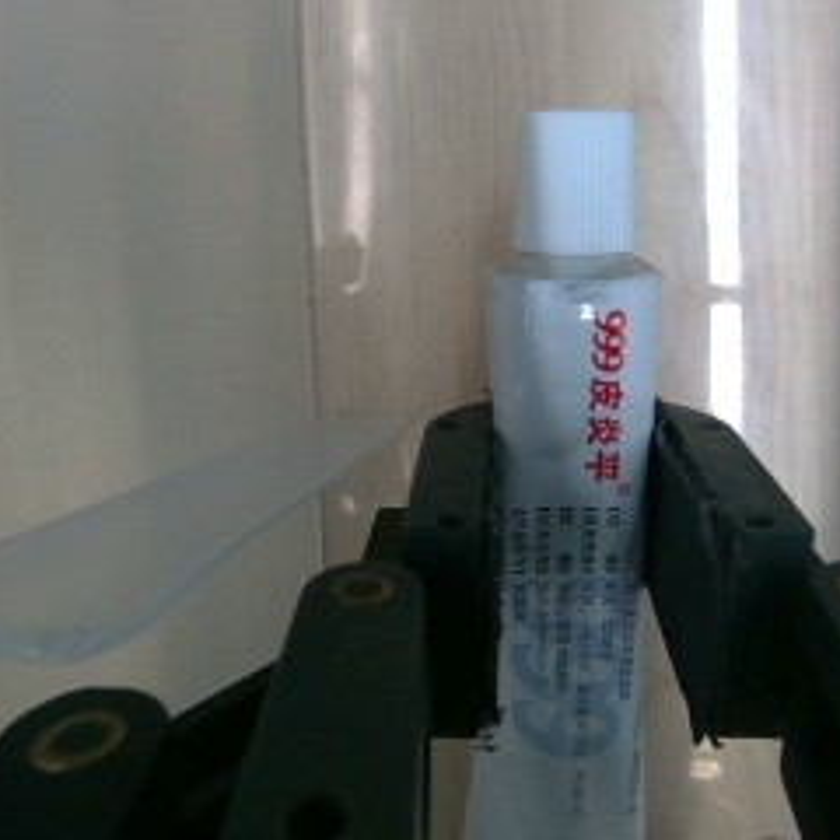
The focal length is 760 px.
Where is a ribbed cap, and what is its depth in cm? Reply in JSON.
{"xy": [575, 145], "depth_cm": 8.4}
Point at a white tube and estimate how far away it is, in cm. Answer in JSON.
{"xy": [572, 292], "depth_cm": 8.3}
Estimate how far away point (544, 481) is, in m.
0.090
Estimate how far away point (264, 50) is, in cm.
12.3
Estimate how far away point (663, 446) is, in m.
0.091
